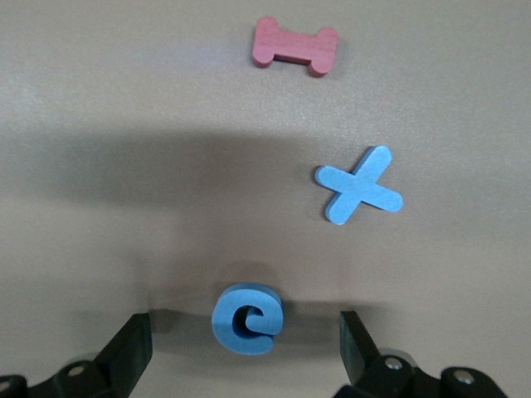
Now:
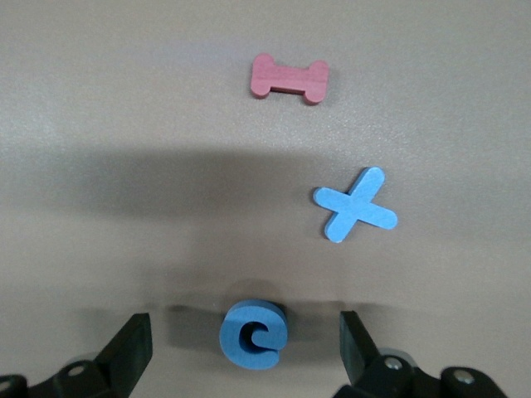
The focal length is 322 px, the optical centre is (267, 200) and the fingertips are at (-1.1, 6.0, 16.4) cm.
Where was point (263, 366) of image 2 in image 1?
[256, 352]
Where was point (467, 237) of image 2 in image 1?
[472, 223]
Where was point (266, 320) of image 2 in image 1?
[261, 304]
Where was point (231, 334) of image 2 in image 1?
[225, 318]
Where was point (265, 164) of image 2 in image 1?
[265, 140]
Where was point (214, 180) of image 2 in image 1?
[211, 157]
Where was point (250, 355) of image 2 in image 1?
[243, 340]
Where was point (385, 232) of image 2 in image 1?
[389, 215]
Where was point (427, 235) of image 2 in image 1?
[432, 220]
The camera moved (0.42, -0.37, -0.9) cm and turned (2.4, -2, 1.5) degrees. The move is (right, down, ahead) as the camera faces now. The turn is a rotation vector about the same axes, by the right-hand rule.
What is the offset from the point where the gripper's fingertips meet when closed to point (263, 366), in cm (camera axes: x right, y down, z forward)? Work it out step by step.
Same point in image 1: (256, 352)
Lens distortion: small
Without the rotation = (256, 352) rotated by (-2.4, 2, -1.5) degrees = (271, 369)
Disparity in x = 271 - 263 = 8 px, too small to triangulate
Depth ≈ 14.9 cm
Right of the camera = (x - centre x) · depth / focal length = (263 - 267) · 14.9 / 322 = -0.2 cm
Down from the camera = (y - centre y) · depth / focal length = (366 - 200) · 14.9 / 322 = 7.7 cm
Offset = (right, down, depth) - fingertips = (-0.2, 7.7, 14.9) - (-1.1, 6.0, 16.4) = (0.9, 1.7, -1.5) cm
Between the fingers? maybe
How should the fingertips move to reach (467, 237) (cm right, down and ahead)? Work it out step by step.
Same point in image 1: (472, 223)
Lens distortion: small
Without the rotation = (472, 223) rotated by (-2.4, 2, -1.5) degrees = (490, 232)
Disparity in x = 490 - 467 = 23 px
Pixels from centre = 490 - 267 = 223 px
Depth = (focal length · move right - pixels from centre · move ahead) / disparity = (322 · 0.42 - 223 · (-0.9)) / 23 = (135.24 - (-200.7)) / 23 = 335.94 / 23 = 14.6 cm
Right of the camera = (x - centre x) · depth / focal length = (467 - 267) · 14.6 / 322 = 9.1 cm
Down from the camera = (y - centre y) · depth / focal length = (237 - 200) · 14.6 / 322 = 1.7 cm
Offset = (right, down, depth) - fingertips = (9.1, 1.7, 14.6) - (-1.1, 6.0, 16.4) = (10.2, -4.3, -1.8) cm
Between the fingers? no
